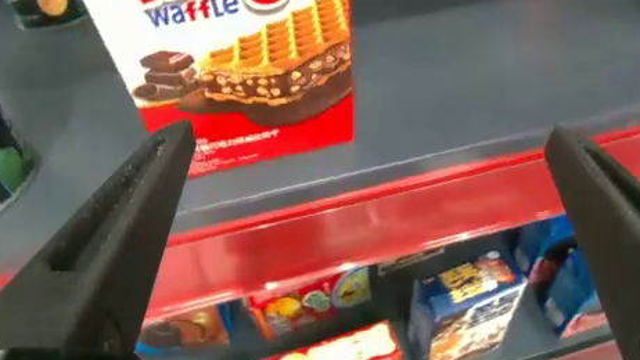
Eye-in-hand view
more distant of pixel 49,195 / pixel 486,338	pixel 486,338
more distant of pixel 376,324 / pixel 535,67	pixel 376,324
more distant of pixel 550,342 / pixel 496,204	pixel 550,342
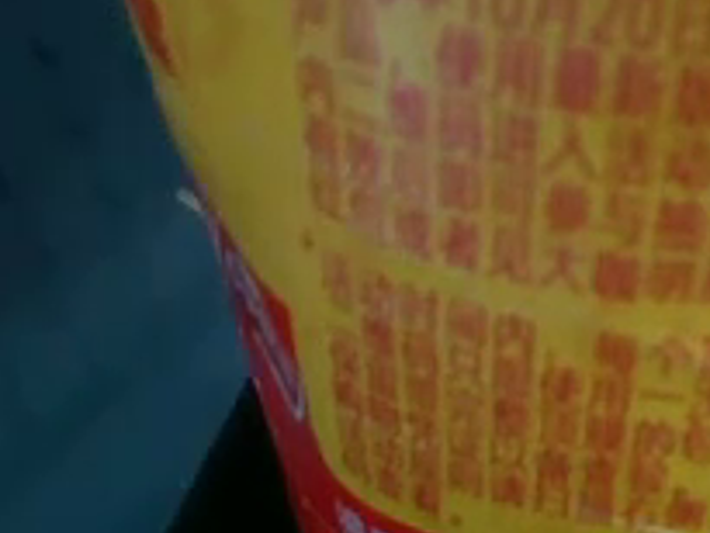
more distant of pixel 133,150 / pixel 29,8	pixel 133,150
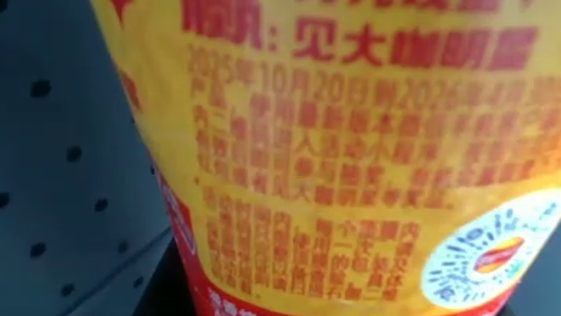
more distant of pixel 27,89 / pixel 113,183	pixel 113,183
